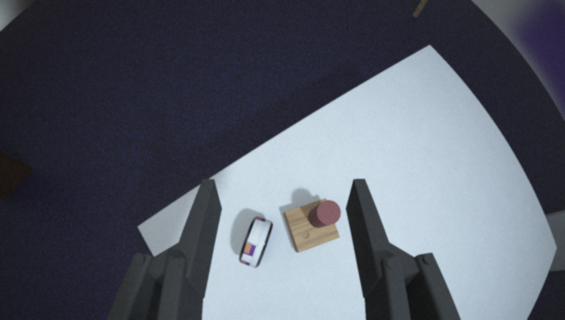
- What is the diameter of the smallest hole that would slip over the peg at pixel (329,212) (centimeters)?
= 3.9
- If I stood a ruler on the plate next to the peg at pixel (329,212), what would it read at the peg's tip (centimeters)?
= 6.9
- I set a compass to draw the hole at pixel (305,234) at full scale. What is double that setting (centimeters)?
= 1.4
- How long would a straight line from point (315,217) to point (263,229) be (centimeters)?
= 8.3
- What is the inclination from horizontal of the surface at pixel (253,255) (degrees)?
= 31
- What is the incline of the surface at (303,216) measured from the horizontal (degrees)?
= 0
